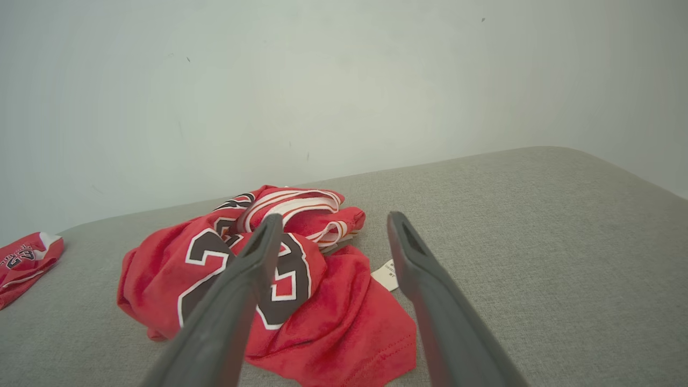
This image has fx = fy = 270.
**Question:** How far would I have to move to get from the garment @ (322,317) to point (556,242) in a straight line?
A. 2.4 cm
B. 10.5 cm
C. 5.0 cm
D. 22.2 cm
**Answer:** D

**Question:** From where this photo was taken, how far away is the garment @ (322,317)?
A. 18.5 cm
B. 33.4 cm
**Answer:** A

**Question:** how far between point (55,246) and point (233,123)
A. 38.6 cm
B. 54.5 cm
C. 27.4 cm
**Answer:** A

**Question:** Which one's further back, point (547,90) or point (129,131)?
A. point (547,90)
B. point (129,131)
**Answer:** B

